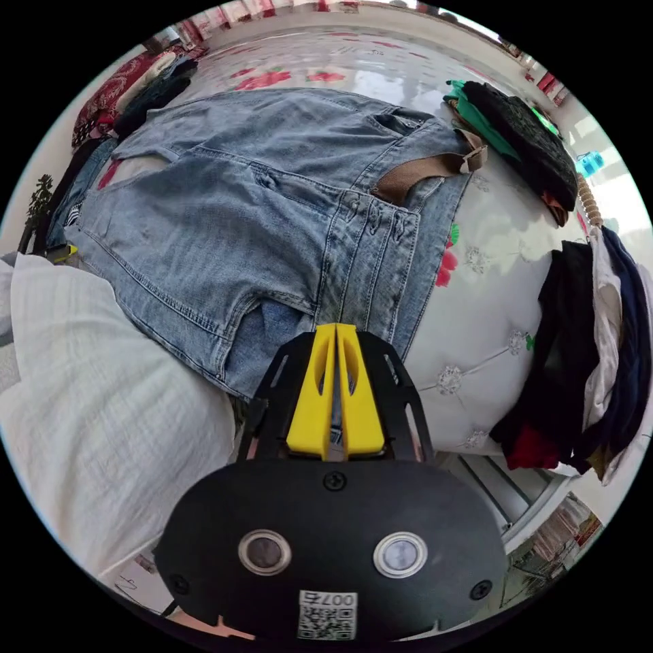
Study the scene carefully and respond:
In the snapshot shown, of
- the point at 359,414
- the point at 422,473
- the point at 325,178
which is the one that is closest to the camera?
the point at 422,473

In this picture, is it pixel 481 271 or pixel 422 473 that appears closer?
pixel 422 473

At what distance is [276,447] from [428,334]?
19.9 centimetres

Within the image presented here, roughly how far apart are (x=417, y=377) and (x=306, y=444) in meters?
0.18

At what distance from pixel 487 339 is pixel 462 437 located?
0.475 ft

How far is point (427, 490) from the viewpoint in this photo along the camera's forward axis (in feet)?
0.13

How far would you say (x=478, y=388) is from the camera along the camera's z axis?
201mm

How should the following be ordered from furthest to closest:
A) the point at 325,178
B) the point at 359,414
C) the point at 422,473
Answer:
1. the point at 325,178
2. the point at 359,414
3. the point at 422,473

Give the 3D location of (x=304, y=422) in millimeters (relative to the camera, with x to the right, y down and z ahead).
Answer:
(-9, 33, 66)

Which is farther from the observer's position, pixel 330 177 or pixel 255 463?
pixel 330 177

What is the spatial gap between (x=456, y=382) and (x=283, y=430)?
8.80 inches

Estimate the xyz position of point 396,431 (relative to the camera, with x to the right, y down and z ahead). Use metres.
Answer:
(0.024, 0.035, 0.061)

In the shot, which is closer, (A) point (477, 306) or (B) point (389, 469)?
(B) point (389, 469)

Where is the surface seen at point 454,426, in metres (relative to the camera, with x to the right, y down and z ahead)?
(0.170, 0.125, 0.210)

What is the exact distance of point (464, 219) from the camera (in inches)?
7.55

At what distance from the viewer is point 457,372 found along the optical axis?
20.1 centimetres

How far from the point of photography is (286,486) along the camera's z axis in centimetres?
4.3

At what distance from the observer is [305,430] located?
2.52 inches

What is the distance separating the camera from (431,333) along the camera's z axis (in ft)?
0.66

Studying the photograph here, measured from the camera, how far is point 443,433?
21.4 centimetres

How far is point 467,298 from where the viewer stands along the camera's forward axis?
0.20 m

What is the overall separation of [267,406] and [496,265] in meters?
0.31

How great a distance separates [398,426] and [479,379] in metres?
0.22
